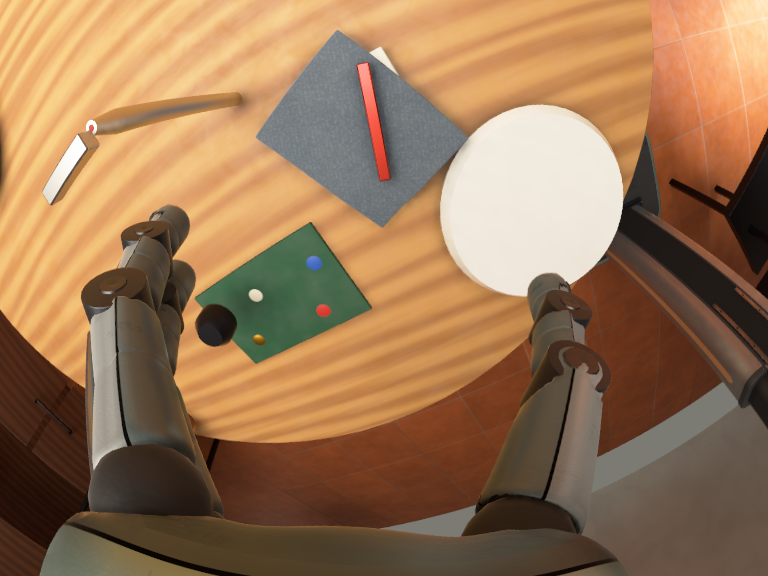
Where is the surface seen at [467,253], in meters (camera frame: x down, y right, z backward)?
(-0.045, 0.110, -0.456)

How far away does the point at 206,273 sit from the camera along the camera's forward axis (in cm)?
49.3

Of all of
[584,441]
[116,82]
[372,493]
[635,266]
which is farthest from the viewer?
[372,493]

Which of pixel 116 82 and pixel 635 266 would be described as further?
pixel 635 266

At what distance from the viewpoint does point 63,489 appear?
1.37 meters

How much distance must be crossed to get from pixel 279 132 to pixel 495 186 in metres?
0.27

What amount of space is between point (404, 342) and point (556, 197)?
0.32 metres

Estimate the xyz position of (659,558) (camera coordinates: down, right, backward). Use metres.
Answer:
(2.407, 2.451, -1.783)

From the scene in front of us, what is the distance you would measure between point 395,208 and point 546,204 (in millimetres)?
201

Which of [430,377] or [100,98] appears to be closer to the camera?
[100,98]

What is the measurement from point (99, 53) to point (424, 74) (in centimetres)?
45.6

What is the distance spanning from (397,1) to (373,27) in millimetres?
44

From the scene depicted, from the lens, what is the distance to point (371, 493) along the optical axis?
7.679ft

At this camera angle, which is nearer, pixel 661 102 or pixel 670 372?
pixel 661 102

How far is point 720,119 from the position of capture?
951 millimetres

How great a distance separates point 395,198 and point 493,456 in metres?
2.20

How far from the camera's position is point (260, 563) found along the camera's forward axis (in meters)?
0.03

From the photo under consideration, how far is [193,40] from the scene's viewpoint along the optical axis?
31.8 centimetres

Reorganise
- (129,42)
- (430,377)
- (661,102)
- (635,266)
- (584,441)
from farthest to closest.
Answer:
(661,102) → (635,266) → (430,377) → (129,42) → (584,441)

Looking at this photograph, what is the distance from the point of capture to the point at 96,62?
30.7cm

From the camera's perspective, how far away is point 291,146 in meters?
0.39

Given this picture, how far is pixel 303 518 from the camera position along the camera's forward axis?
265.7cm

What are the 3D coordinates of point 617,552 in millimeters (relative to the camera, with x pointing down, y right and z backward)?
(2425, 2141, -2086)
